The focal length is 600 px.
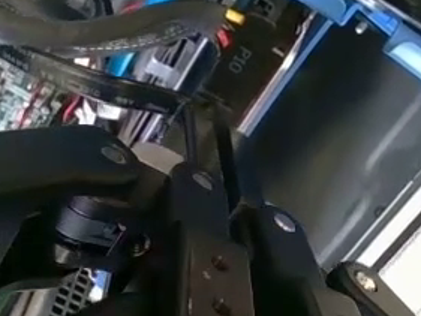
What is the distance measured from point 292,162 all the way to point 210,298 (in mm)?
179

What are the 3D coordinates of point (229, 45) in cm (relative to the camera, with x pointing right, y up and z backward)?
(0.5, 2.9, -15.6)

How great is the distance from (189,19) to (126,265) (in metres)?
0.070

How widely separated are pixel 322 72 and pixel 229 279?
0.663 feet

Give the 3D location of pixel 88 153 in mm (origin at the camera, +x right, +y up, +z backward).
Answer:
(-22, 1, -108)

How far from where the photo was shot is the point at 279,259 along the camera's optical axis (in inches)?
4.35

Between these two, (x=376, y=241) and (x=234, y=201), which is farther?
(x=376, y=241)

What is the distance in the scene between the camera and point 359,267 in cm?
12.0

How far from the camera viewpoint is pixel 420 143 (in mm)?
178

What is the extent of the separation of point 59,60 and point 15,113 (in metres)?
0.164

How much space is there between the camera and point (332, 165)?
0.734 ft

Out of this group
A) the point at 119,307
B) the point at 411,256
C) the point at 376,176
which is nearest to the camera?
the point at 119,307

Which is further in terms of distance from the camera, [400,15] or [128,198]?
[400,15]

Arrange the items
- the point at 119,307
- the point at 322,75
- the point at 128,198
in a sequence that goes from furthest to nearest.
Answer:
the point at 322,75, the point at 128,198, the point at 119,307

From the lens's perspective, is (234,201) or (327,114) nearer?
(234,201)

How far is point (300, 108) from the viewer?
0.283 metres

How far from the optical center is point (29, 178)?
93 mm

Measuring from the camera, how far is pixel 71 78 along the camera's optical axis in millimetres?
156

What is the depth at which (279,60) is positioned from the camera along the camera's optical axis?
0.542ft

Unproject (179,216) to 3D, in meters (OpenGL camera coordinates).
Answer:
(-0.005, -0.010, -0.103)

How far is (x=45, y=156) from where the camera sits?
101mm

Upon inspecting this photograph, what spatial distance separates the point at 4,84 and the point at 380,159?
194 mm

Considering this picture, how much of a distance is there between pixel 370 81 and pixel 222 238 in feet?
0.490
